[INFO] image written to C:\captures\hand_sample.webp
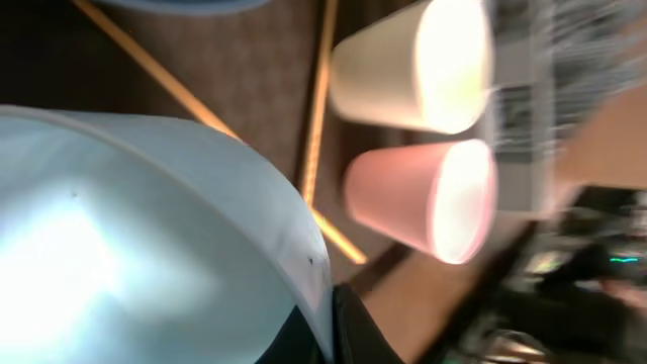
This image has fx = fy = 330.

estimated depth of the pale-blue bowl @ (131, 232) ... 11.7 centimeters
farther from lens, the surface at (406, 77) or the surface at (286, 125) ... the surface at (286, 125)
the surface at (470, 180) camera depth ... 20.2 centimeters
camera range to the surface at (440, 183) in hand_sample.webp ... 17.7 centimeters
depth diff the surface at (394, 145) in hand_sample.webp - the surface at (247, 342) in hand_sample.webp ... 16.1 centimeters
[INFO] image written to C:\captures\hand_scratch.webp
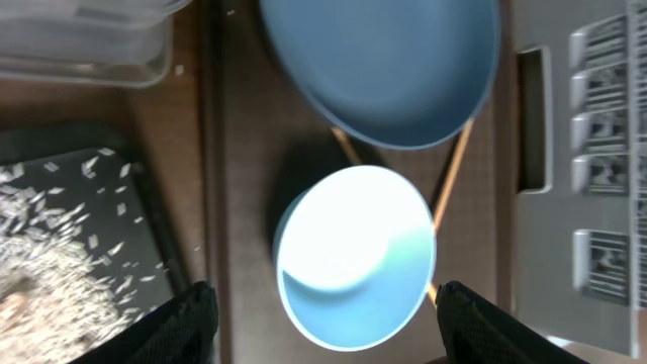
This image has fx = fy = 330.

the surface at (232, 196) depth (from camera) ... 22.0 centimeters
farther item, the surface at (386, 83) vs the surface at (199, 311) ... the surface at (386, 83)
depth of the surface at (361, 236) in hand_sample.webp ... 26.9 centimeters
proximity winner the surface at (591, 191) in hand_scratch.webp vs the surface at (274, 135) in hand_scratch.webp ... the surface at (274, 135) in hand_scratch.webp
